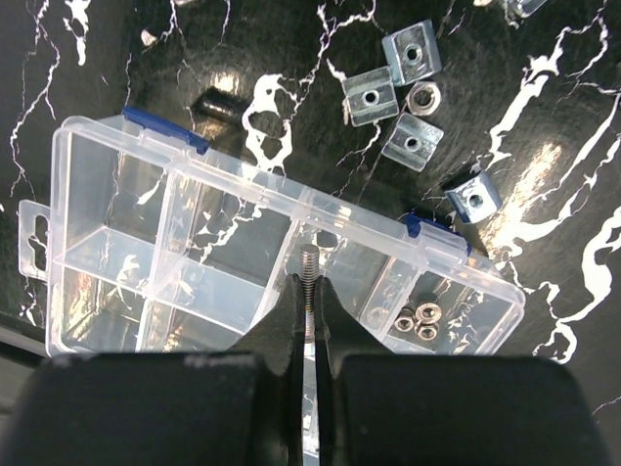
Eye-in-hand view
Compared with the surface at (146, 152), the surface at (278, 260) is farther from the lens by 4.2 cm.
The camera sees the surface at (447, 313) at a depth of 20.1 cm.
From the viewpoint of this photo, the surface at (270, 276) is 19.8 cm away.
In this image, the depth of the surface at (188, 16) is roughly 15.8 cm.
